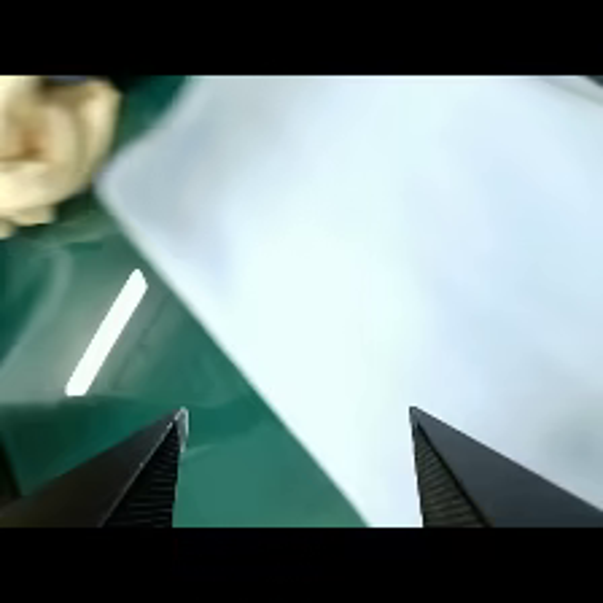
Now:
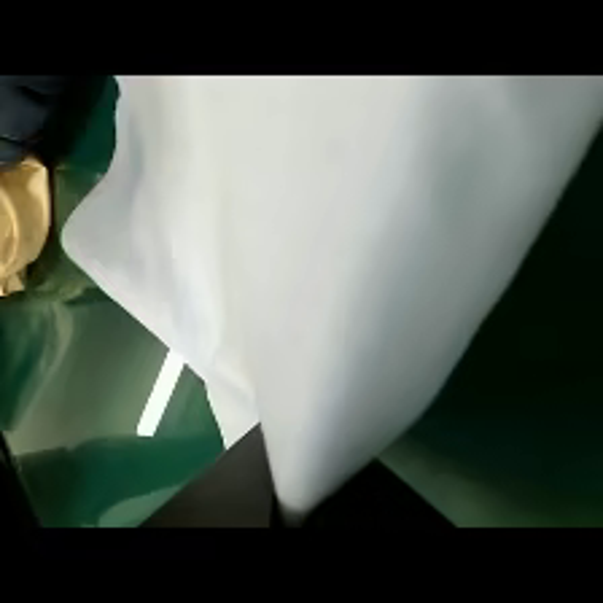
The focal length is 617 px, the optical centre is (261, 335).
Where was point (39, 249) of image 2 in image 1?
[69, 178]
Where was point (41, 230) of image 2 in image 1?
[76, 158]
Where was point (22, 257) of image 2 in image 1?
[52, 184]
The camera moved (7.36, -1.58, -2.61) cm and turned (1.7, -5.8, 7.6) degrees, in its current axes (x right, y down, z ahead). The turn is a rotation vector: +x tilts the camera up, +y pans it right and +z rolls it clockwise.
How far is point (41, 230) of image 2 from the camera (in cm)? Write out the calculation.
In image 1: (76, 158)
Lens distortion: small
Without the rotation = (76, 158) rotated by (-1.7, 5.8, -7.6) degrees = (124, 203)
Shift in x = 124 - 41 = 83 px
Pixels from centre = 124 - 261 = -137 px
Depth = (focal length * move right - pixels from centre * move ahead) / shift = (617 * 7.36 - (-137) * (-2.61)) / 83 = (4541.12 - 357.57) / 83 = 4183.55 / 83 = 50.4 cm
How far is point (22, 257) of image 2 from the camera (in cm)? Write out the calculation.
In image 1: (52, 184)
Lens distortion: small
Without the rotation = (52, 184) rotated by (-1.7, 5.8, -7.6) degrees = (104, 231)
Shift in x = 104 - 22 = 82 px
Pixels from centre = 104 - 261 = -157 px
Depth = (focal length * move right - pixels from centre * move ahead) / shift = (617 * 7.36 - (-157) * (-2.61)) / 82 = (4541.12 - 409.77) / 82 = 4131.35 / 82 = 50.4 cm
